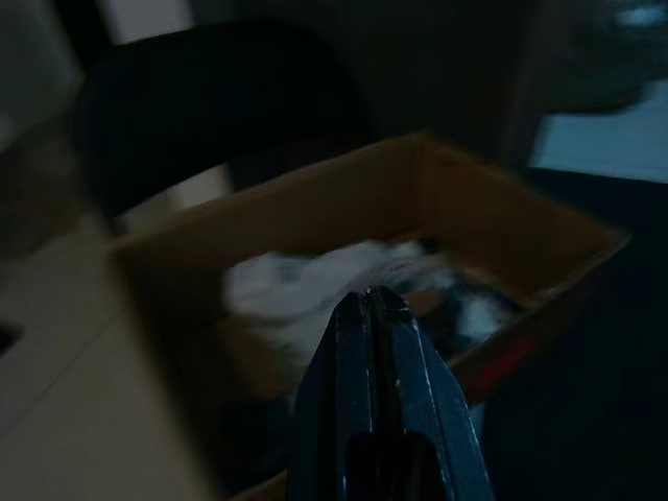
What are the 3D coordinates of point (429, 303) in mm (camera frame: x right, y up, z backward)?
(97, -55, -438)

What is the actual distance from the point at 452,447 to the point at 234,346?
49.5 centimetres

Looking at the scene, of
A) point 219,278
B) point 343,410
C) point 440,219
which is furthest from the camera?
point 440,219

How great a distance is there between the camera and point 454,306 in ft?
1.524

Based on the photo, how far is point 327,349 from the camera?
8.4 cm

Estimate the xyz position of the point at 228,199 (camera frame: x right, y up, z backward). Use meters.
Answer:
(-0.122, 0.057, -0.494)

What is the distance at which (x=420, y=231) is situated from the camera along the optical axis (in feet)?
2.238

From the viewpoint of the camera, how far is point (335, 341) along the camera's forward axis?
82 mm

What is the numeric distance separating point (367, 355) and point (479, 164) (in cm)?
52.2

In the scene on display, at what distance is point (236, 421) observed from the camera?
43.9 cm

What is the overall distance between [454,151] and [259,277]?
314mm

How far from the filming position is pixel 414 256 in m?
0.535

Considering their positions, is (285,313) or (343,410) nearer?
(343,410)

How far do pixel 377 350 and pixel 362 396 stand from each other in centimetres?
1.2

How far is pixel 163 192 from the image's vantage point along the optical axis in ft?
1.818

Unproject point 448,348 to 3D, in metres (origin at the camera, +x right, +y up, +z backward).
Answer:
(0.110, -0.096, -0.416)

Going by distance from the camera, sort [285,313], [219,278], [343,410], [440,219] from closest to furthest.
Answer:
[343,410], [285,313], [219,278], [440,219]

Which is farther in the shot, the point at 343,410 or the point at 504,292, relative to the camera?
the point at 504,292

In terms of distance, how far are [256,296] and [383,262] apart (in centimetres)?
15.0

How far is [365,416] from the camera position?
0.069 metres

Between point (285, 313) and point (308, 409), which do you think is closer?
point (308, 409)

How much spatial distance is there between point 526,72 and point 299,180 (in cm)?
35.9

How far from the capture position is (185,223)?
18.41 inches
